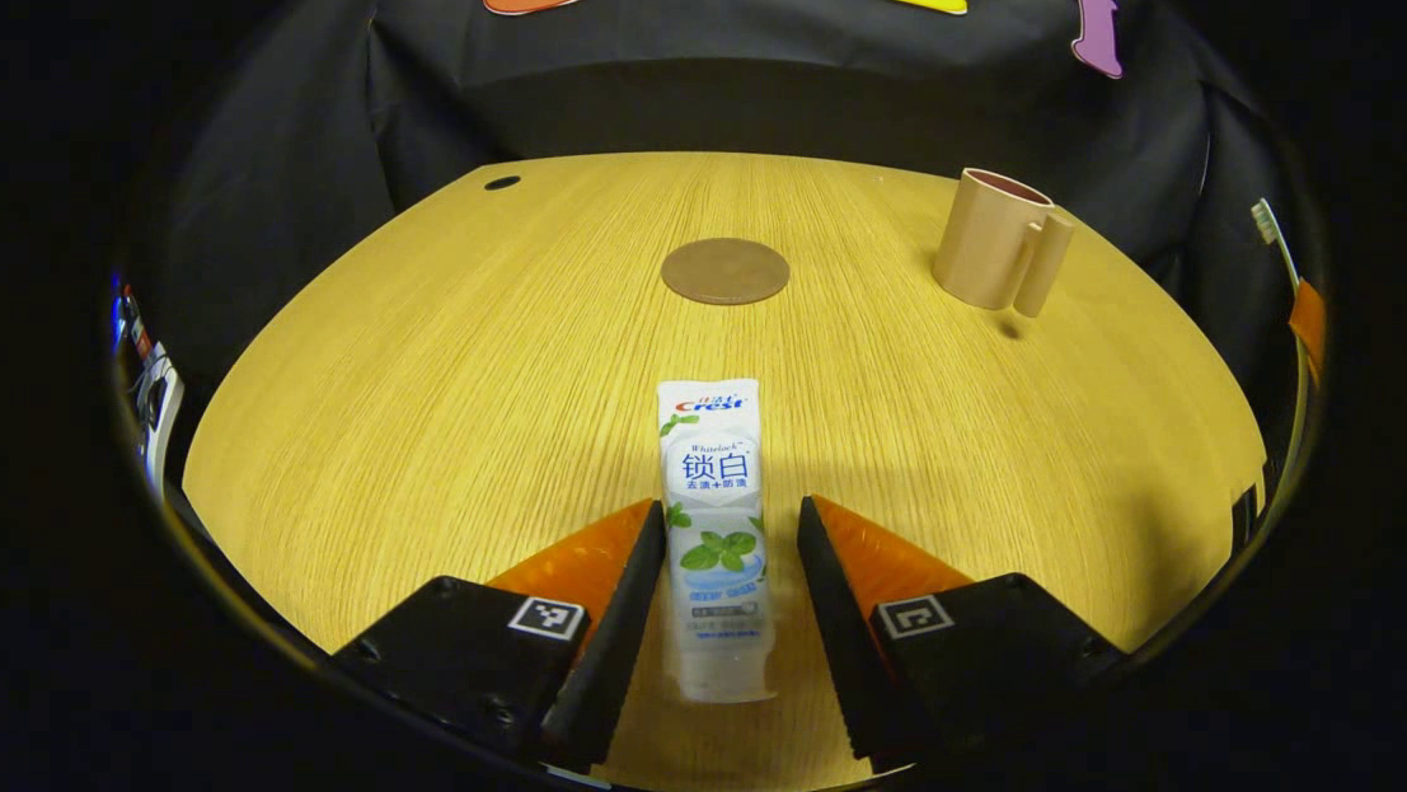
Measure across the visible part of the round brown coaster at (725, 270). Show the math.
Real span: about 9.6 cm
Opposite edges: (660, 272), (789, 272)
Span in the image = 789 - 660 = 129 px
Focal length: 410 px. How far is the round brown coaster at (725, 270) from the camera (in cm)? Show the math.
Distance = focal length * real span / span in the image = 410 * 9.6 / 129 = 30.5 cm
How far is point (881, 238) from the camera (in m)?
0.365
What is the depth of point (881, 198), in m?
0.460
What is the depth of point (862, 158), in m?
0.561
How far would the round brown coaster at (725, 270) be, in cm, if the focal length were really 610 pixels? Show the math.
Distance = focal length * real span / span in the image = 610 * 9.6 / 129 = 45.4 cm
